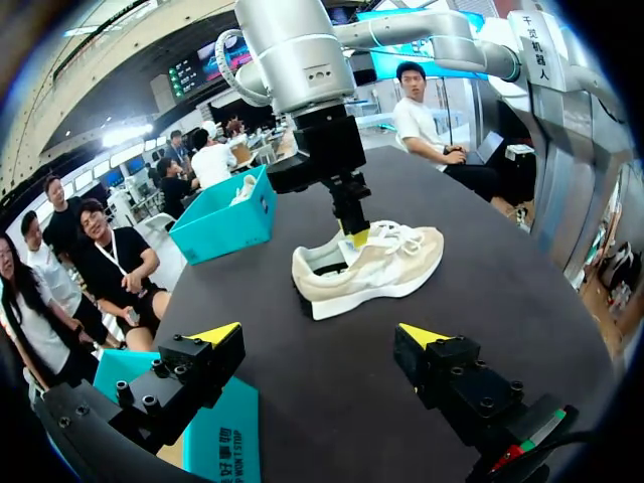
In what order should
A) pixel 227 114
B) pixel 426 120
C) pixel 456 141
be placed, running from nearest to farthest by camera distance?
pixel 426 120, pixel 456 141, pixel 227 114

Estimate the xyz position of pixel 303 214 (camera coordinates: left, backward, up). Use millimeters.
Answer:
(51, -666, 100)

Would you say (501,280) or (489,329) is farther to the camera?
(501,280)

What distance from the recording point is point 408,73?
911mm

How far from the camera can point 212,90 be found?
4767mm

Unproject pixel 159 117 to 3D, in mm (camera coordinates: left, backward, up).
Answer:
(5208, -4470, 4210)

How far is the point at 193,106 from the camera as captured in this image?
4865 millimetres

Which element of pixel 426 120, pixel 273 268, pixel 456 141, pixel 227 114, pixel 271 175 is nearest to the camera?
pixel 271 175

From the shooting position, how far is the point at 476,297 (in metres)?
0.289

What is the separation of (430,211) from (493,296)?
0.293 metres

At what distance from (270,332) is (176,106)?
25.544 feet

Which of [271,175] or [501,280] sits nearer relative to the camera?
[271,175]

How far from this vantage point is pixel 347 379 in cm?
26.0

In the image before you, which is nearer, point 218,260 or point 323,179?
point 323,179

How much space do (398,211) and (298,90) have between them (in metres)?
0.450

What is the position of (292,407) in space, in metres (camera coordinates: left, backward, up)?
(0.039, -0.242, -0.232)

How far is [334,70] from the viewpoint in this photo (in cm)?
15.4

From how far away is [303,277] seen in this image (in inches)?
12.38

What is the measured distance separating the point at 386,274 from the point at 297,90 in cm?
28.1

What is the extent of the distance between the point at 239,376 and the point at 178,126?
25.310ft

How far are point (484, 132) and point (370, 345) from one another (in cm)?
194.3

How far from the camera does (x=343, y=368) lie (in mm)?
275

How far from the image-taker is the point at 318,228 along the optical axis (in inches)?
22.85
